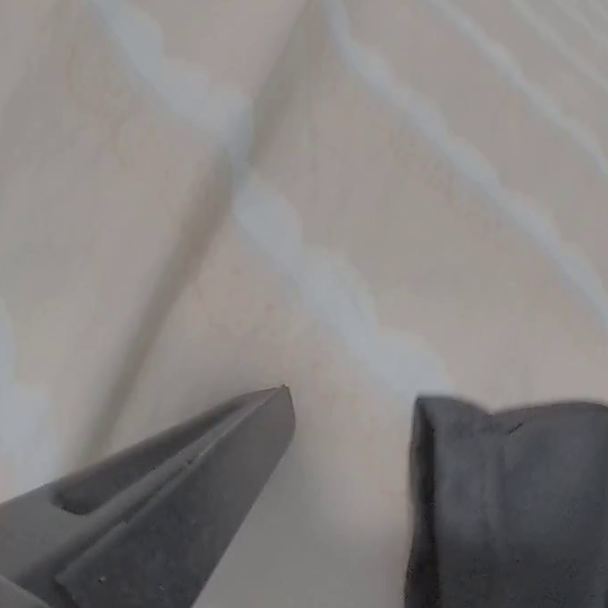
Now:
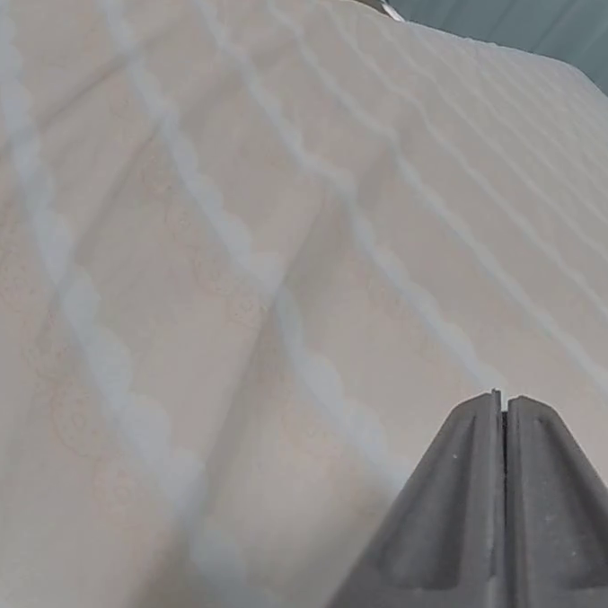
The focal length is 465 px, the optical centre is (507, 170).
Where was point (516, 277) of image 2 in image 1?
[550, 29]
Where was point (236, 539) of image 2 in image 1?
[286, 201]
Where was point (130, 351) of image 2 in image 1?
[160, 21]
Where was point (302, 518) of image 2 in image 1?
[360, 186]
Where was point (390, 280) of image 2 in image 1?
[429, 1]
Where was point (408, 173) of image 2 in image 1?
out of view
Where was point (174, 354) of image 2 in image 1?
[210, 25]
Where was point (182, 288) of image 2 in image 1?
out of view
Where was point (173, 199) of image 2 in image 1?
out of view
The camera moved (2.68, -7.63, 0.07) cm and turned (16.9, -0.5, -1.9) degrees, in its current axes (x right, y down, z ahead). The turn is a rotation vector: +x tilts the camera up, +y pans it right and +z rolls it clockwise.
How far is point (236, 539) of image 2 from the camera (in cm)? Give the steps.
Match in image 1: (286, 201)
Lens distortion: too large to triangulate
Estimated depth: about 10.9 cm
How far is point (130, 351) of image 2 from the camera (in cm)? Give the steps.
Match in image 1: (160, 21)
Lens distortion: too large to triangulate
Estimated depth: about 12.9 cm
